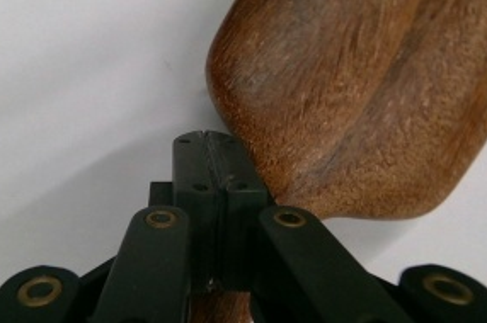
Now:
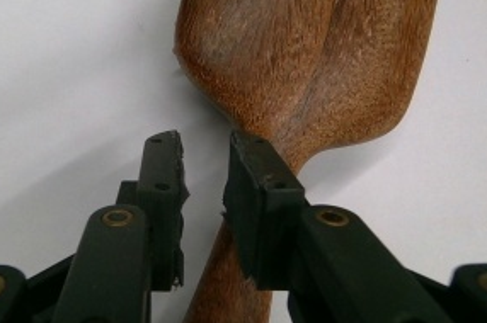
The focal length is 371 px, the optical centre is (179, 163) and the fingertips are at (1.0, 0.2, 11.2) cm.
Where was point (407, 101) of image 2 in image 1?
[450, 189]
